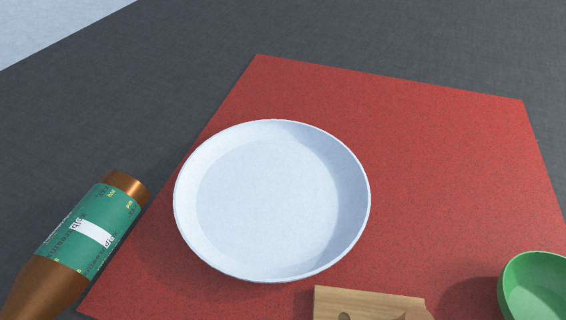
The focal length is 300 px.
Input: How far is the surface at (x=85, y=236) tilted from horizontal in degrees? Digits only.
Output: 36
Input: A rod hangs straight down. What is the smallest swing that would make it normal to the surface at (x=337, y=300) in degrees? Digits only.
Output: 0
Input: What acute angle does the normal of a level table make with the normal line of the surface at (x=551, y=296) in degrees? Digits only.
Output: 0
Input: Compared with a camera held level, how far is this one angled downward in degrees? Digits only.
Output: 49
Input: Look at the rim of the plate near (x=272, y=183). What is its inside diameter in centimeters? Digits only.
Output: 17.8
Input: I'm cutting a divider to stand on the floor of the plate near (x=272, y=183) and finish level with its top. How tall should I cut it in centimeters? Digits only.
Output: 1.6
